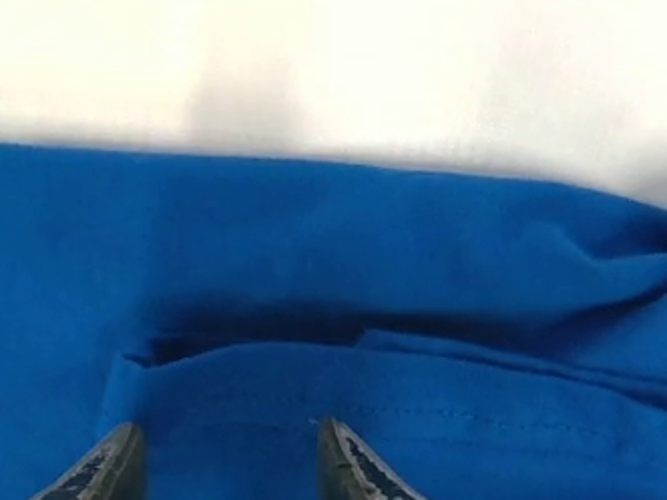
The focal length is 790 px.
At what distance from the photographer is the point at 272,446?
0.164 m

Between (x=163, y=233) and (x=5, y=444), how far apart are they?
6.1 centimetres

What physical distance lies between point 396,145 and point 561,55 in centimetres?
3.8

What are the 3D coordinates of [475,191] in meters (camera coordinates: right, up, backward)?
(0.029, 0.012, -0.167)

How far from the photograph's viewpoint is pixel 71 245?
6.41 inches

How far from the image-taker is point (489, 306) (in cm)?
16.8

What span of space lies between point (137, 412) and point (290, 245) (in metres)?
0.047

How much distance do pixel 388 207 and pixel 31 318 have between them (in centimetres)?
8.0

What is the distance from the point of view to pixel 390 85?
171 mm

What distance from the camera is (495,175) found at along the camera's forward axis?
0.176 m

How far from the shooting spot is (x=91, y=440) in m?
0.169

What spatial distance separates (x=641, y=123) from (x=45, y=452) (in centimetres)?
14.9

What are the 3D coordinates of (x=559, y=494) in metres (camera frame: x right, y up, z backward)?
(0.048, -0.053, -0.169)

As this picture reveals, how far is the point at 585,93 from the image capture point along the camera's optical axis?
0.175 meters

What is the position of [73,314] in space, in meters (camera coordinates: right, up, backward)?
(-0.056, -0.014, -0.164)

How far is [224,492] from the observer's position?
0.164m

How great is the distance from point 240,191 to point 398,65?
0.042 meters

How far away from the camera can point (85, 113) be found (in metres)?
0.166
